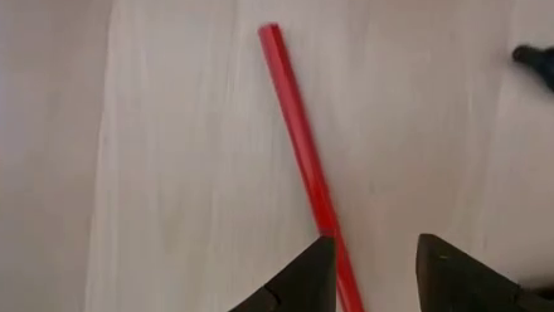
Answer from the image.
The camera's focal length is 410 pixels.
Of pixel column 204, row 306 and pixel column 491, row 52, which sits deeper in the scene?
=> pixel column 204, row 306
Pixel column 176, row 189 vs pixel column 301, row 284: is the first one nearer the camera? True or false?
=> False
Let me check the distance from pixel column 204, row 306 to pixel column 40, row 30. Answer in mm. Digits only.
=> 119
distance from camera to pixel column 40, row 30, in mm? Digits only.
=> 166
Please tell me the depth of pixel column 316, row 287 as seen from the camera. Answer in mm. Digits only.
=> 82
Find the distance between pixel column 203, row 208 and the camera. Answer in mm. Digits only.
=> 152
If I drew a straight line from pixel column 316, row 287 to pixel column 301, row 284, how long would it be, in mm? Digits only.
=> 7
